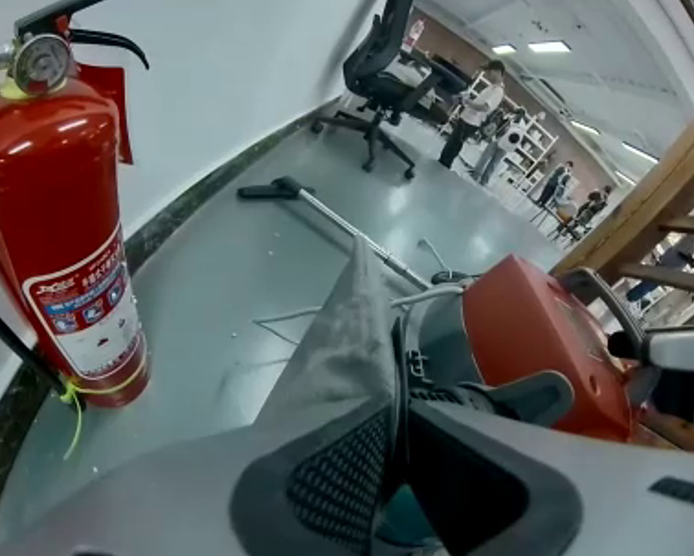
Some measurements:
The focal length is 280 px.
Point (458,226) — depth, in mm?
=> 1485
Report the depth value at point (248,149). [mm]
=> 814
Which lies at the greater depth: point (167,278) or point (412,289)?
=> point (412,289)
Who's farther from the camera here, point (476,298) or point (325,81)?
=> point (325,81)
What's the distance from my viewpoint to point (353,122), in mm?
=> 1457
Please give distance of point (248,149) from point (412,289). [mm]
=> 674
